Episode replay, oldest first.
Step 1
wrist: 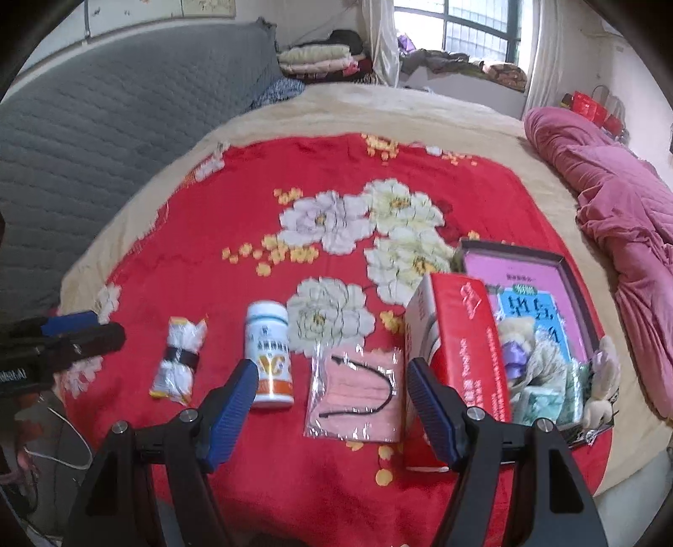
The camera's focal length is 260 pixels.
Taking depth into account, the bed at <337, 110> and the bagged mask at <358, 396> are 1050mm apart.
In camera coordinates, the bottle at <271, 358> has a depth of 242mm.
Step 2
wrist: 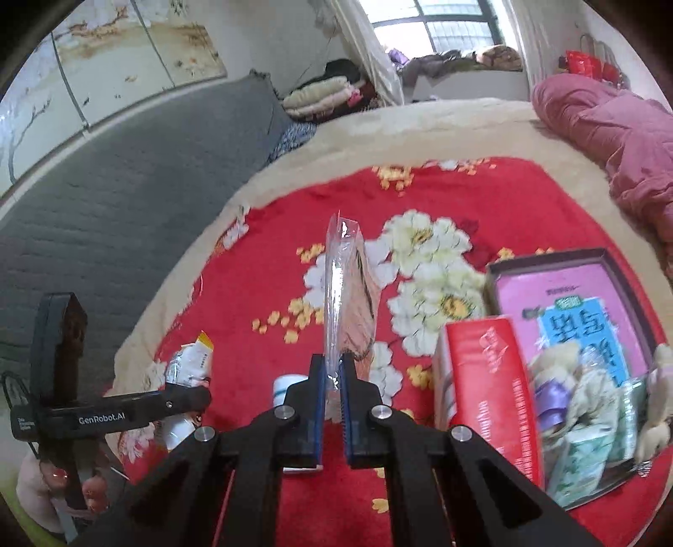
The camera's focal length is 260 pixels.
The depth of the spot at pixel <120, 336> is 528mm.
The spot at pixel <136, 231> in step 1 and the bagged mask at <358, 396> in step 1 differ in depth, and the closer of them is the bagged mask at <358, 396> in step 1.
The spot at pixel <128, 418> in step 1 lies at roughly 215mm from the camera.
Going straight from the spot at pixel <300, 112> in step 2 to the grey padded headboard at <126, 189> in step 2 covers 1395mm.
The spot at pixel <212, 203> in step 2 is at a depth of 901mm.
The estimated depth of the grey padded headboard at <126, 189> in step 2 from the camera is 577mm.
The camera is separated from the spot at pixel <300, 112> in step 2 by 1494mm.
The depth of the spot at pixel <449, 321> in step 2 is 290mm.
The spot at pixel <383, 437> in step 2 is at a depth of 68mm.
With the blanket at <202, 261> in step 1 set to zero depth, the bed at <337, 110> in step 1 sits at 488mm.
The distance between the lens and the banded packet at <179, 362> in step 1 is 253mm.
